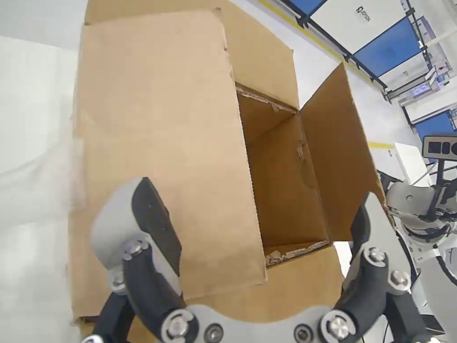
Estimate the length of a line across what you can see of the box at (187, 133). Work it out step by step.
Real span ≈ 29.8 cm
Opposite edges: (76, 132), (364, 135)
Apparent span = √((364 - 76)² + (135 - 132)²) = 288 px
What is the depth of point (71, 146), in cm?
14.4
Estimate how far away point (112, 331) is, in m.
0.070
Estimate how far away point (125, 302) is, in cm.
7.5
